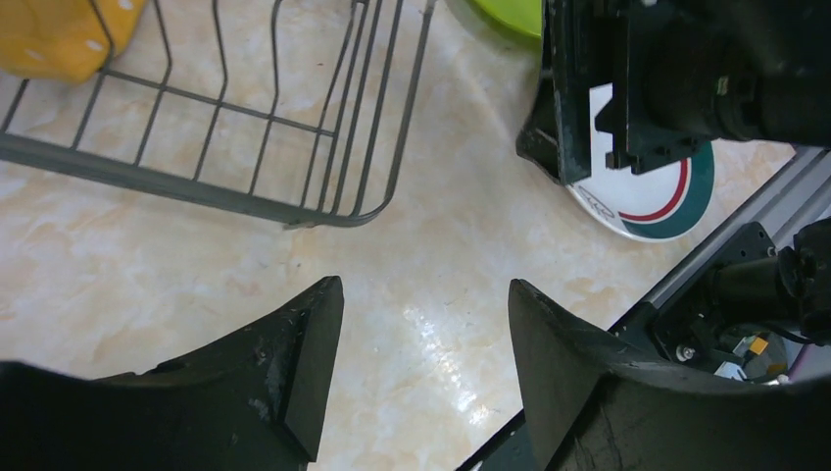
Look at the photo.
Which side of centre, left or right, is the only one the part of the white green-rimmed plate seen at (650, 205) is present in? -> right
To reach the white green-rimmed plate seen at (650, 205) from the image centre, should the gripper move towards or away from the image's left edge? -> away from
